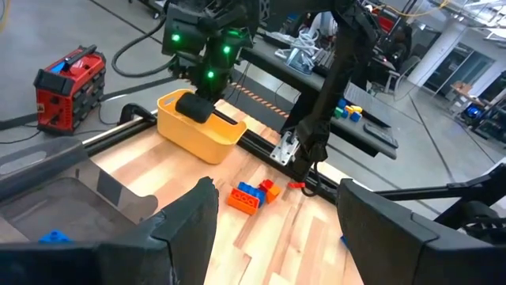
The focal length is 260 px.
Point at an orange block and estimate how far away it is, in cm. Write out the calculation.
Location: (241, 200)
Endpoints: (230, 195), (257, 208)
Size in pixels = sqrt((257 - 230)^2 + (208 - 195)^2) = 30 px
Physical size: about 6.3 cm
Depth = focal length * physical size / size in pixels = 260 * 6.3 / 30 = 54.6 cm
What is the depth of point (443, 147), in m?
4.276
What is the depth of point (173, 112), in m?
0.673
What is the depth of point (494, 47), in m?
4.435
